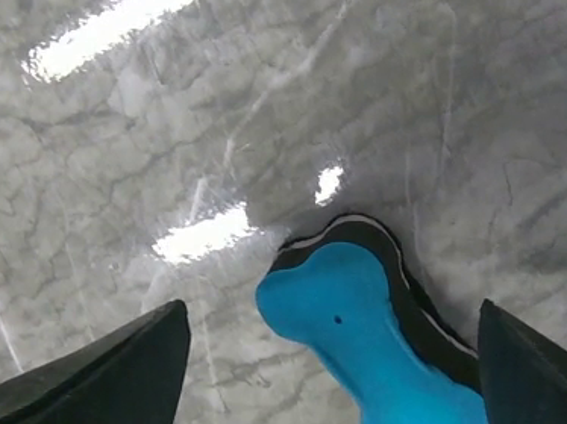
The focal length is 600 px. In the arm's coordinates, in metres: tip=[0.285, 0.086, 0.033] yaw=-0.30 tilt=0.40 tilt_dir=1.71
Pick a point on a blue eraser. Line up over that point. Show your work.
Blue eraser: at (372, 370)
Going straight down, the gripper lands at: (333, 311)
Offset right in the picture ~ 0.010 m
Offset up in the picture ~ -0.018 m
Picture right, in the arm's axes = (cos(yaw), sin(yaw)) = (cos(-0.30), sin(-0.30)) = (0.955, -0.296)
Picture up, in the arm's axes = (-sin(yaw), cos(yaw)) = (0.296, 0.955)
Move = offset right * picture right + offset up * picture up = 0.010 * (0.955, -0.296) + (-0.018) * (0.296, 0.955) = (0.004, -0.020) m
New position = tip + move = (0.285, 0.086) + (0.004, -0.020) = (0.289, 0.066) m
Distance to move = sqrt(0.004**2 + (-0.020)**2) = 0.02040 m
Lined up before the move (within 0.02 m)? 0.02040 >= 0.02, so no
